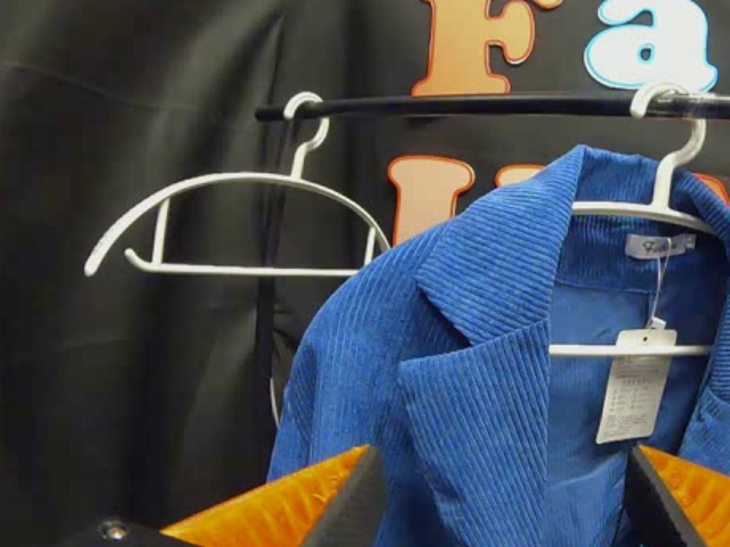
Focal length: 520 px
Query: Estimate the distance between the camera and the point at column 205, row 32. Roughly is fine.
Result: Roughly 79 cm from the viewpoint.
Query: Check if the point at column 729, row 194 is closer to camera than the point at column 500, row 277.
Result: No.
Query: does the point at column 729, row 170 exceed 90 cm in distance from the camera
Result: No.
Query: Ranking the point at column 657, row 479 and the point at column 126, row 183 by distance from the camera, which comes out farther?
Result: The point at column 126, row 183, by depth.
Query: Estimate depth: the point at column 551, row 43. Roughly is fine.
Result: 73 cm.
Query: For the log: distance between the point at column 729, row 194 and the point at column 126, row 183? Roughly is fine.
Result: Looks like 92 cm.
